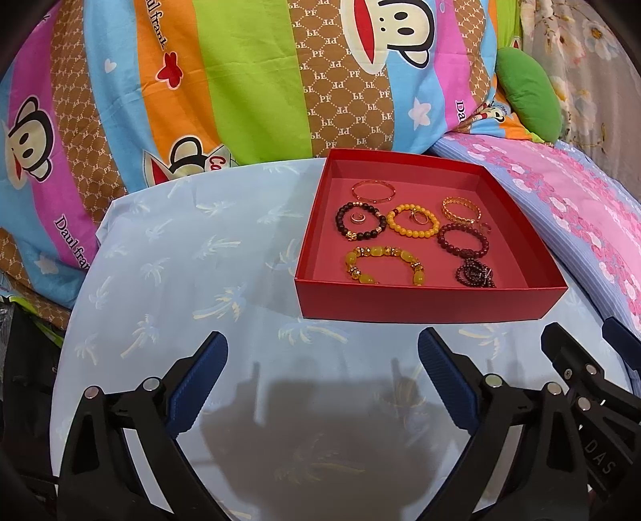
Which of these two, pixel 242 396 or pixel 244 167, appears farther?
pixel 244 167

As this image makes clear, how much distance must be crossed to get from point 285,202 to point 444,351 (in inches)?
10.75

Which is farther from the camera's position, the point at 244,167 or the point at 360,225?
the point at 244,167

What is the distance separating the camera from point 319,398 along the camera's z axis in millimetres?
150

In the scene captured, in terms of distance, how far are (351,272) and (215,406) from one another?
0.162m

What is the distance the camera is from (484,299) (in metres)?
0.152

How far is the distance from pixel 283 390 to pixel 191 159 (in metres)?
0.370

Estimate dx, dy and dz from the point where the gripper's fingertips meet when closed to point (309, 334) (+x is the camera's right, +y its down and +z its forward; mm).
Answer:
(-8, 23, 55)

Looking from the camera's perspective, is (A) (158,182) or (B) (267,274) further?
(A) (158,182)

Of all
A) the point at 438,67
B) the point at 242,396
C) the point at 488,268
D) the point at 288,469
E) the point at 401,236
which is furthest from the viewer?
the point at 438,67

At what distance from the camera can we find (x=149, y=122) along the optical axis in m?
0.281

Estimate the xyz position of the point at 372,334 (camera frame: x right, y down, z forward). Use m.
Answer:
(0.040, 0.057, 0.183)

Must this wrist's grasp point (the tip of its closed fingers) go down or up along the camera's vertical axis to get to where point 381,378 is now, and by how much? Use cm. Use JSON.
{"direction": "down", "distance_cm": 4.9}

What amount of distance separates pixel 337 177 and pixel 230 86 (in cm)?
21.5

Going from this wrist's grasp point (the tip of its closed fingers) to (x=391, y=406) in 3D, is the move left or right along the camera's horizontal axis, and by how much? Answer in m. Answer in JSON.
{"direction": "right", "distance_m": 0.048}

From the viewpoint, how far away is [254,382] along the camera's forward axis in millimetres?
159

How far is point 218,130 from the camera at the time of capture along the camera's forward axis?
1.052 feet

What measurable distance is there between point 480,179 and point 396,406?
1.112 ft

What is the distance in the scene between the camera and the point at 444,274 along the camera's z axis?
21.8 cm

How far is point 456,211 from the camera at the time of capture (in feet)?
0.951

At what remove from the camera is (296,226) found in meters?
0.279

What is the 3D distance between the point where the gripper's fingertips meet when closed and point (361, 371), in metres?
0.062

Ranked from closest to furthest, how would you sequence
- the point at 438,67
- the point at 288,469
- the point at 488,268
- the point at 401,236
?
the point at 288,469 → the point at 488,268 → the point at 401,236 → the point at 438,67

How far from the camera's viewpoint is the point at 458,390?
0.064 m

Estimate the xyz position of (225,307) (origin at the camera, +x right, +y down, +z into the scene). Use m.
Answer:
(-0.085, 0.042, 0.207)

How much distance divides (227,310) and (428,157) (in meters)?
0.320

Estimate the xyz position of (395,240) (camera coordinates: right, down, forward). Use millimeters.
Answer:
(80, -21, 255)
